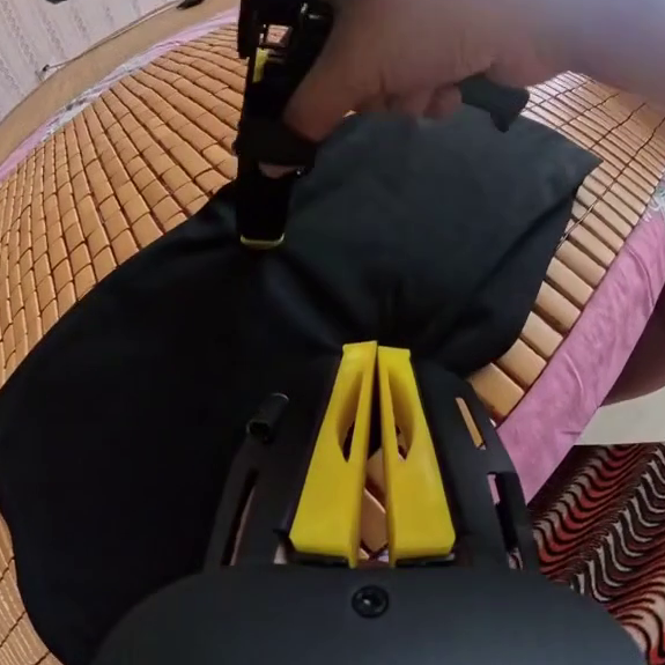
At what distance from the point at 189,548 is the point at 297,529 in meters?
0.153

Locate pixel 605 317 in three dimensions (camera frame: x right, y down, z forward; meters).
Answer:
(0.211, -0.014, 0.196)

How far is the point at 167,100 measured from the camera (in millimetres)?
411

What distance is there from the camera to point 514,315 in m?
0.191

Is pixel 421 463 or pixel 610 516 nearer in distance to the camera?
pixel 421 463

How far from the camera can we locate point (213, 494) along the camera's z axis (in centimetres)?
17.2

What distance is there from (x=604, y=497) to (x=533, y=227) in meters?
0.291

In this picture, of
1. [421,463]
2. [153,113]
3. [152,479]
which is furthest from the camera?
[153,113]

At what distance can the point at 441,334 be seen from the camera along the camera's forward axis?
189 millimetres

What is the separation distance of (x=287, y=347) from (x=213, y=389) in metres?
0.053

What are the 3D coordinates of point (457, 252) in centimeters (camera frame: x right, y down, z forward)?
(8.6, -5.6, 21.1)

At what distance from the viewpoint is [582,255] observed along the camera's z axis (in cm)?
20.6

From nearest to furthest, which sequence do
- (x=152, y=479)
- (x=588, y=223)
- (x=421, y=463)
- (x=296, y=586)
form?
1. (x=296, y=586)
2. (x=421, y=463)
3. (x=152, y=479)
4. (x=588, y=223)

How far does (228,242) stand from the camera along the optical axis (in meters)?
0.238

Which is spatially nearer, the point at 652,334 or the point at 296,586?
the point at 296,586

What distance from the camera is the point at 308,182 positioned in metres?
0.249

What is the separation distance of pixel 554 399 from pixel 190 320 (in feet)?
0.836

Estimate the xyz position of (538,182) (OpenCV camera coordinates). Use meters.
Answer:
(0.175, -0.135, 0.229)

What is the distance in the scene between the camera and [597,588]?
0.158 metres

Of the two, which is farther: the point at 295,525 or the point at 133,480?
the point at 133,480

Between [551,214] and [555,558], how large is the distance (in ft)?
1.099

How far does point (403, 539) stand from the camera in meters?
0.059

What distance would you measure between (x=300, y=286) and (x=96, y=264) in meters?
0.230
